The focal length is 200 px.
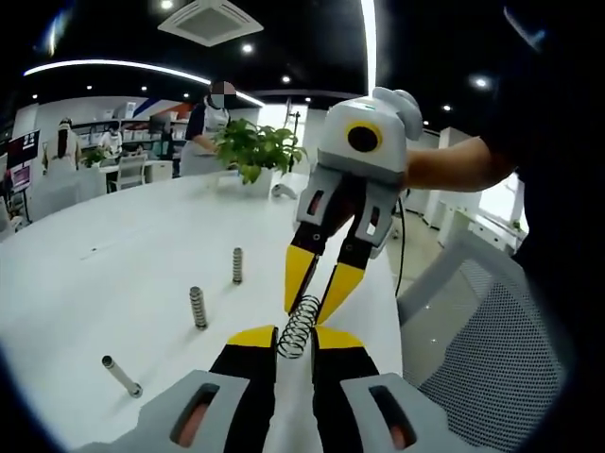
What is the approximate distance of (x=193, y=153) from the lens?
121.0 cm

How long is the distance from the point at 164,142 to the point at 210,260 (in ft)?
12.503

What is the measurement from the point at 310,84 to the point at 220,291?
514.5cm

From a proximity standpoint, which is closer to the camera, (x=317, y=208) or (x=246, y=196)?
(x=317, y=208)

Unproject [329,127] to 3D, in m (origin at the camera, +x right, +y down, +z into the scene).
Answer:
(0.023, -0.084, 0.139)

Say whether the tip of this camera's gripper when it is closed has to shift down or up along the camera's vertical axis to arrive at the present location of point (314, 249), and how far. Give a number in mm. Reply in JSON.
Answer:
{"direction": "up", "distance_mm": 48}

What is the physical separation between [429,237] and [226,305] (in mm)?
4233

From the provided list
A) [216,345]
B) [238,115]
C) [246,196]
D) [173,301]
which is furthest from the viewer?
[238,115]

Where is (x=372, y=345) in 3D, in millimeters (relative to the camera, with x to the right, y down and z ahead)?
(89, 135, 206)

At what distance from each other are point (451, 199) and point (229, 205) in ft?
15.118

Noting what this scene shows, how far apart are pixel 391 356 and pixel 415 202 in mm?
5534

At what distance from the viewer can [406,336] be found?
0.857ft

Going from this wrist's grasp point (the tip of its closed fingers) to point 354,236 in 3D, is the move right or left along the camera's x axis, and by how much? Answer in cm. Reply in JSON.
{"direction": "right", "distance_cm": 3.8}

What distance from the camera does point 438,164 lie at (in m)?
0.222

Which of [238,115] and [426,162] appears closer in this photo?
[426,162]

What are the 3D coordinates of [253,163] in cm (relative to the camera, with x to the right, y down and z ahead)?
(-18.3, -28.3, 74.4)

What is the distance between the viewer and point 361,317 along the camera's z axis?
0.827ft

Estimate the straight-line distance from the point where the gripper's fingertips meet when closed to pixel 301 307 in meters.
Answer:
0.021

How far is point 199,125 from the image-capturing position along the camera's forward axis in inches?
43.03

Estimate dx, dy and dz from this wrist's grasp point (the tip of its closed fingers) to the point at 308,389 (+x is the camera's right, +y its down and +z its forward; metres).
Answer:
(0.005, 0.088, 0.033)

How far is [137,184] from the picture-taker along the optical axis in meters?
2.019

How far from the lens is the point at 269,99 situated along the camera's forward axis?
4629 millimetres

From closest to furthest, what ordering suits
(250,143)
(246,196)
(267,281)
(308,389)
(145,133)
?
1. (308,389)
2. (267,281)
3. (250,143)
4. (246,196)
5. (145,133)

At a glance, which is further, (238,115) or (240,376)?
(238,115)

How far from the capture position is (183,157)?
123.3cm

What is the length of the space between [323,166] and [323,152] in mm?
18

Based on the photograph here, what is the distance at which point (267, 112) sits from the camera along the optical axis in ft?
15.722
